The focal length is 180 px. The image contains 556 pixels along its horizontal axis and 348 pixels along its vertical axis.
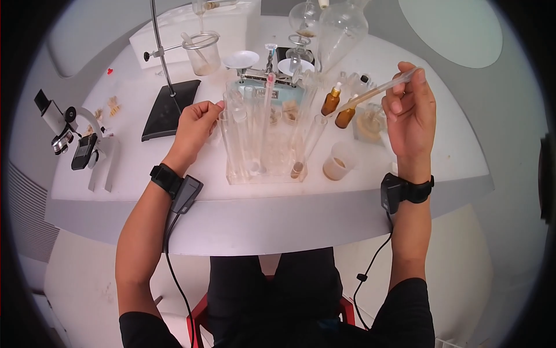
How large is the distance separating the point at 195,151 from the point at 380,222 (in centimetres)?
40.0

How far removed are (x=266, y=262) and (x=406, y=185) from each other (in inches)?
20.52

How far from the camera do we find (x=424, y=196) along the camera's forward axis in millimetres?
221

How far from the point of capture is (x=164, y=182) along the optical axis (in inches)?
9.87

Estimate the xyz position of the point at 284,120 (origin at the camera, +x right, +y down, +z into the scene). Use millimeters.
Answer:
(7, -131, 381)

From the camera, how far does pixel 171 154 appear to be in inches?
10.36

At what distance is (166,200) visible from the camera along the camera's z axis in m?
0.260

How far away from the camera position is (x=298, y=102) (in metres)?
0.404

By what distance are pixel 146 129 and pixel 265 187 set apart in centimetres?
33.3

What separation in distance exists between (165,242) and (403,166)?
428 mm

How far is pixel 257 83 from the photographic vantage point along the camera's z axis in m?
0.382

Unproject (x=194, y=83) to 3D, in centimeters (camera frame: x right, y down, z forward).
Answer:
(-23.9, -26.5, 40.0)

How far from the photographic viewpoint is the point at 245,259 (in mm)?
555

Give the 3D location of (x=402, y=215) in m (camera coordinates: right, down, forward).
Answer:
(0.225, 0.067, 0.273)

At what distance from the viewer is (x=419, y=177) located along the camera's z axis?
21.3cm

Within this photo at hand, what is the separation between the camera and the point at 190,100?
1.294 feet

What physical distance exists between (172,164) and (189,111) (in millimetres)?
106

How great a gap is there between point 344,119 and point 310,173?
16.1cm
